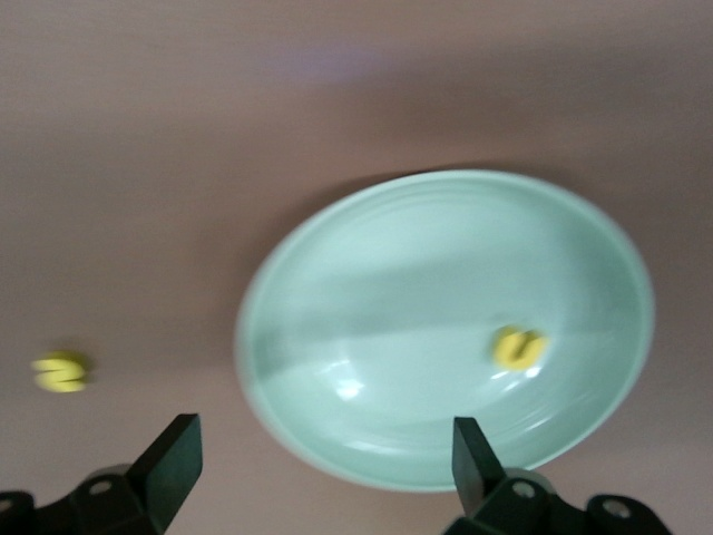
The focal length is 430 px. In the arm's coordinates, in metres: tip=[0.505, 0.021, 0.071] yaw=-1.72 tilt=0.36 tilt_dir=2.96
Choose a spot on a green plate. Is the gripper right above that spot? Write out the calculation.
Green plate: pixel (374, 314)
Going straight down, the gripper lands at: (338, 322)
Offset right in the image ~ 0.019 m
Offset up in the image ~ 0.005 m
Image right, in the arm's axes = (cos(yaw), sin(yaw)) = (cos(-1.72), sin(-1.72)) = (-0.149, -0.989)
Image up, in the arm's axes = (-sin(yaw), cos(yaw)) = (0.989, -0.149)
Move = offset right * image right + offset up * image up = 0.019 * (-0.149, -0.989) + 0.005 * (0.989, -0.149) = (0.002, -0.020) m
Target = tip + move = (0.505, 0.021) + (0.002, -0.020) = (0.507, 0.001) m
Distance to move = sqrt(0.002**2 + (-0.020)**2) = 0.02010 m
Lined up (within 0.02 m)? 0.02010 >= 0.02, so no
